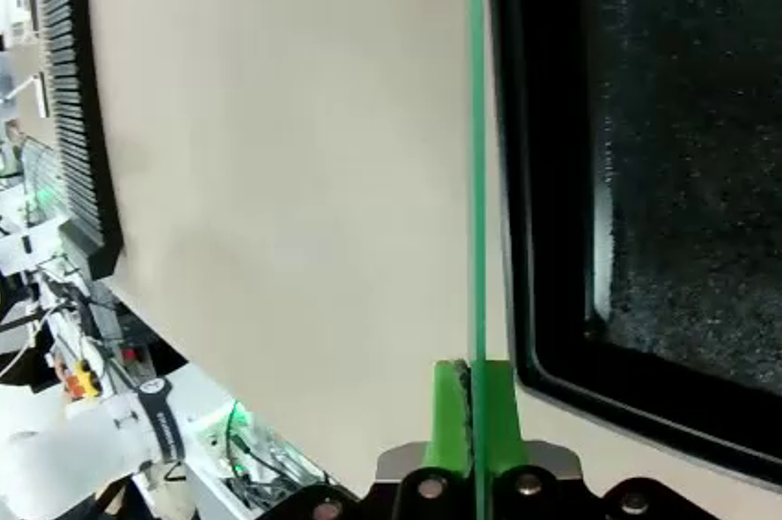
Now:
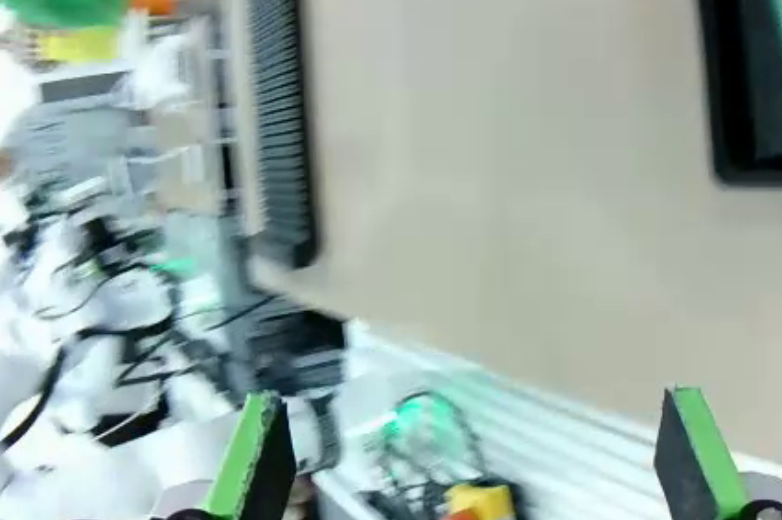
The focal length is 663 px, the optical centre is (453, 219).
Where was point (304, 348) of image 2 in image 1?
hidden
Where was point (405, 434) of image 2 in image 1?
[249, 424]
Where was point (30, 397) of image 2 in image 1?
out of view
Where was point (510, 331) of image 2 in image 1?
[304, 415]
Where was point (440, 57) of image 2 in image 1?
[202, 64]
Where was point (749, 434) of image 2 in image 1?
out of view
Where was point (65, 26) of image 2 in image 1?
out of view
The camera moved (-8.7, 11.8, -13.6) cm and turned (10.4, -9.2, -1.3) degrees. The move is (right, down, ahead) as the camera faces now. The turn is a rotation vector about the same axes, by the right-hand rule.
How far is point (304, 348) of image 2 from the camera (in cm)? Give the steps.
In image 1: hidden, so can't triangulate
Estimated depth ≈ 236.9 cm
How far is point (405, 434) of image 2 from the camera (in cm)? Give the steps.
In image 1: (249, 424)
Lens distortion: too large to triangulate
Estimated depth ≈ 100.1 cm
